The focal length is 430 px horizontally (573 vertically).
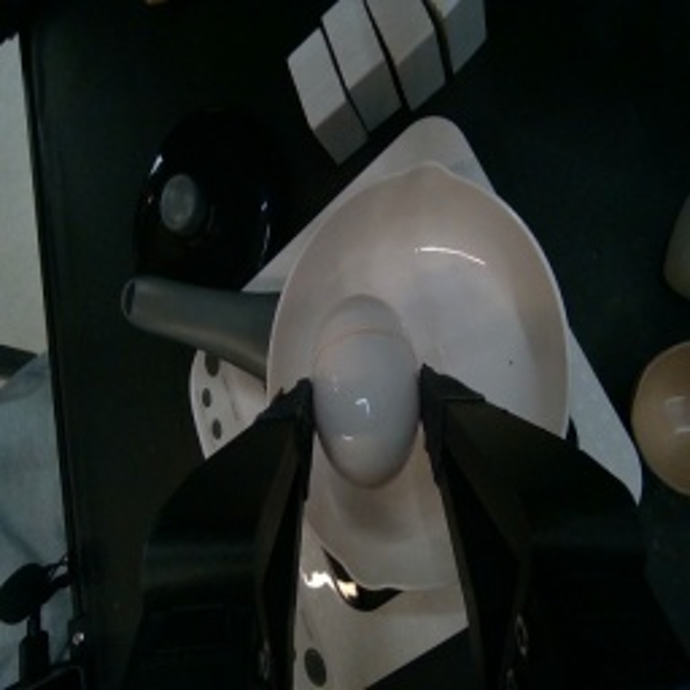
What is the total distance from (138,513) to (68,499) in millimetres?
69

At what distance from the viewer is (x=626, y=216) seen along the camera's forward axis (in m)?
0.19

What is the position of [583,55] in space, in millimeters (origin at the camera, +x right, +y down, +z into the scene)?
(118, -108, 209)

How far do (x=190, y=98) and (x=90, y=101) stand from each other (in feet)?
0.34

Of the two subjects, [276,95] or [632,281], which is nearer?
[632,281]

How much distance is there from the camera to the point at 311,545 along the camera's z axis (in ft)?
0.69

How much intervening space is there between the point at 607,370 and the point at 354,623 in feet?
0.48

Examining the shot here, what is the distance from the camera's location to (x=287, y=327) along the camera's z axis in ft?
0.63

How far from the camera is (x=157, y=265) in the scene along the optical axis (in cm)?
28.1

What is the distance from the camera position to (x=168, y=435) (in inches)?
10.59

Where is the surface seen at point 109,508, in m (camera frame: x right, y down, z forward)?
(-0.159, 0.083, 0.280)

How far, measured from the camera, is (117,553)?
274 mm

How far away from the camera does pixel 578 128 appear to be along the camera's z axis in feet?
0.68

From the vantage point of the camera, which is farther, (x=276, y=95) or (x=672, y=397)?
(x=276, y=95)

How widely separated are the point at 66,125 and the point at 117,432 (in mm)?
202

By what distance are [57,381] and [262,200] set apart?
0.637ft

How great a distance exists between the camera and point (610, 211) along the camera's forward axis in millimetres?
197

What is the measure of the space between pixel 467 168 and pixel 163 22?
25.9 centimetres

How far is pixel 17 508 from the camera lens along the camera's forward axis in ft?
1.58

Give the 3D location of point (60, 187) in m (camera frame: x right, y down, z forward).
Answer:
(-0.229, -0.093, 0.335)

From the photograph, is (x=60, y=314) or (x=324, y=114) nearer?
(x=324, y=114)
